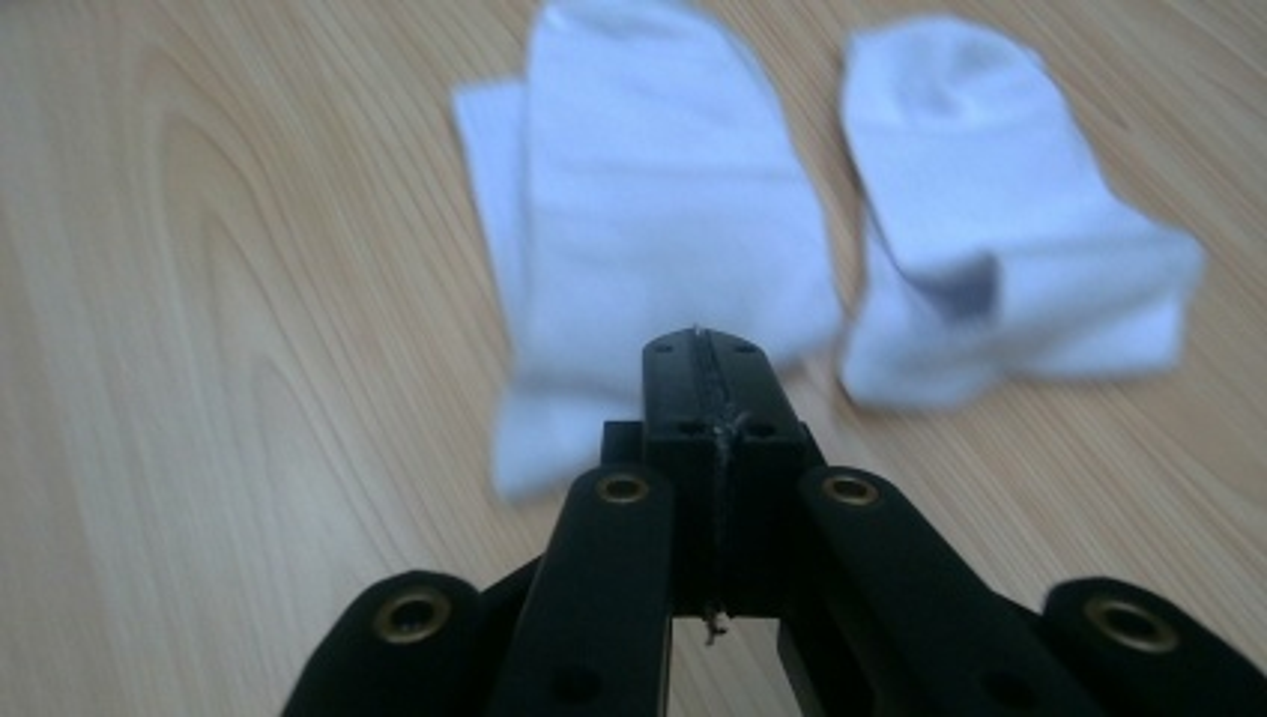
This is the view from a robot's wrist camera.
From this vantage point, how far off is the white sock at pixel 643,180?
Approximately 0.191 metres.

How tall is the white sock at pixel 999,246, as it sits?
I'd say 0.025 metres.

